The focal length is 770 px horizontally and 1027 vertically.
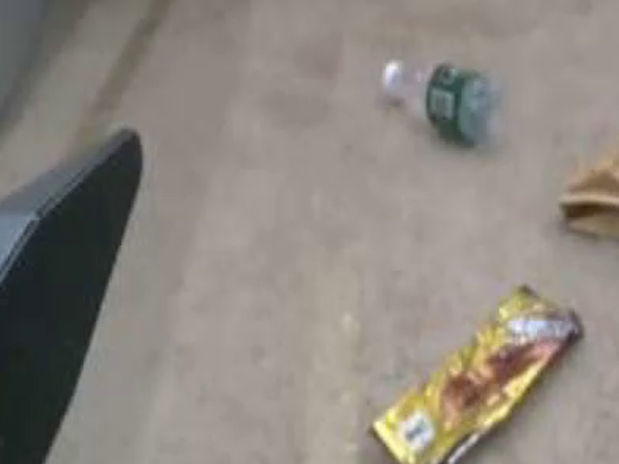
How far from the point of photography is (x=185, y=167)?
94.1 cm

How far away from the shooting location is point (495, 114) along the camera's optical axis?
928 millimetres

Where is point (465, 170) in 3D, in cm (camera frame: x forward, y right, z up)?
(84.9, 17.5, 5.1)

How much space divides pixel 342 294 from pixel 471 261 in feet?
0.414

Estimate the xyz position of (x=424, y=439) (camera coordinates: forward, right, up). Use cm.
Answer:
(57.6, 8.6, -11.4)

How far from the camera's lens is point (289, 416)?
0.639 meters

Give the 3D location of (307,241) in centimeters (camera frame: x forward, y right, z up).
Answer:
(80.2, 0.1, -0.6)

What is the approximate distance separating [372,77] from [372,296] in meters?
0.377

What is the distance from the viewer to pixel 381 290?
73.2cm

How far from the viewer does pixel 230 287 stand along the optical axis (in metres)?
0.767

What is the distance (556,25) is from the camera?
3.532 ft

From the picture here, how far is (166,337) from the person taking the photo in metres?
0.733

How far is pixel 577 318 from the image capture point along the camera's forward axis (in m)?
0.649

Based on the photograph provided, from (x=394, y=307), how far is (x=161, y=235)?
10.95 inches

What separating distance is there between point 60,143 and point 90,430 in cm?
44.5

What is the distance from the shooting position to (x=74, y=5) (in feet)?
4.559

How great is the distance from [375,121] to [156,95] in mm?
325

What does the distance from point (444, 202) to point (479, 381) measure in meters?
0.232
